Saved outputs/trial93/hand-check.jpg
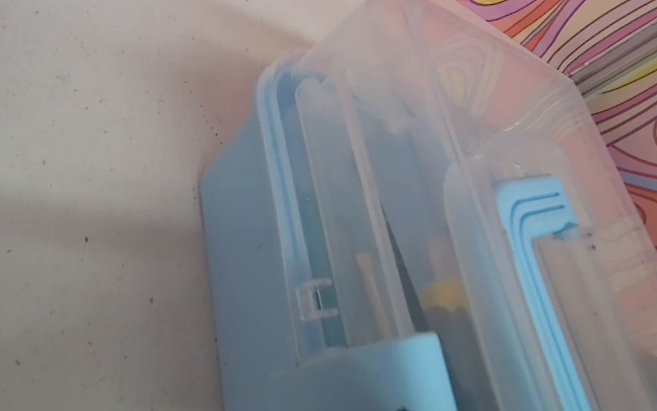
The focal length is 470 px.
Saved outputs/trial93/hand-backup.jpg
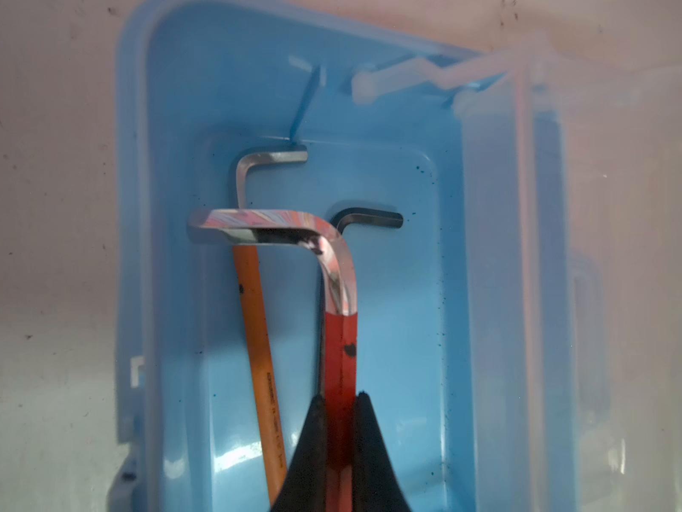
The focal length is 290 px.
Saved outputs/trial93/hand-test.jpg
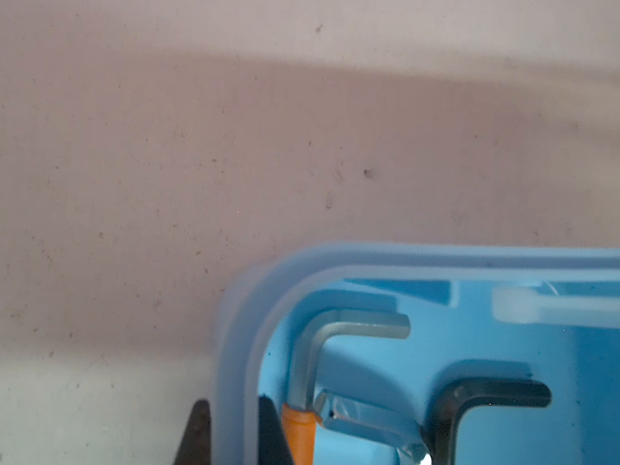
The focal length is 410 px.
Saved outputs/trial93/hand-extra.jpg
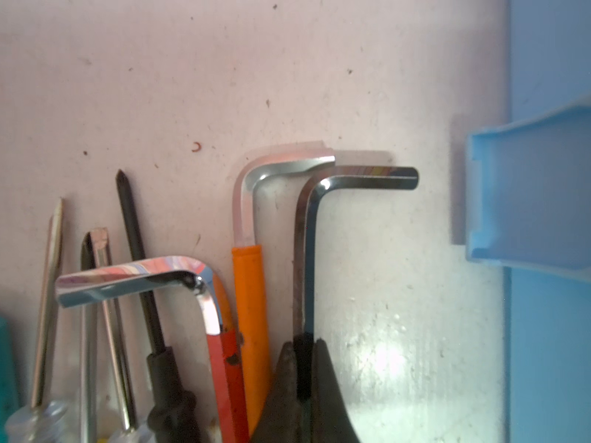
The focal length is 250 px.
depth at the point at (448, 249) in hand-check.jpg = 12.1 cm
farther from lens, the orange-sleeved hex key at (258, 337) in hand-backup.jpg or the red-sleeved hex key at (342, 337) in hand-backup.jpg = the orange-sleeved hex key
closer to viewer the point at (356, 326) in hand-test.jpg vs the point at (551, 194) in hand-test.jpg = the point at (356, 326) in hand-test.jpg
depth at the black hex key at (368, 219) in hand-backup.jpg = 16.2 cm
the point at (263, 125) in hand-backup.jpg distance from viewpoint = 13.3 cm
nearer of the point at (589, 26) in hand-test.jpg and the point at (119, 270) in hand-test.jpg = the point at (119, 270) in hand-test.jpg
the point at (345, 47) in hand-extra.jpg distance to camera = 10.1 cm
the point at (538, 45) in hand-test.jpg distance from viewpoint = 19.2 cm
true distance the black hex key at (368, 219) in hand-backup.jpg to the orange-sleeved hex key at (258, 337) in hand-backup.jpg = 8.2 cm
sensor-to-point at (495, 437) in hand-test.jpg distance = 17.5 cm
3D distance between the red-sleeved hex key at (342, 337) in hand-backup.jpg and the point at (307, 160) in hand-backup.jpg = 9.9 cm
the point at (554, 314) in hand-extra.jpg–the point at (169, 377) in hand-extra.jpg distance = 13.3 cm
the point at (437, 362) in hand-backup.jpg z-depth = 18.1 cm
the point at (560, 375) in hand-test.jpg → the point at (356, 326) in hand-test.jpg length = 8.5 cm
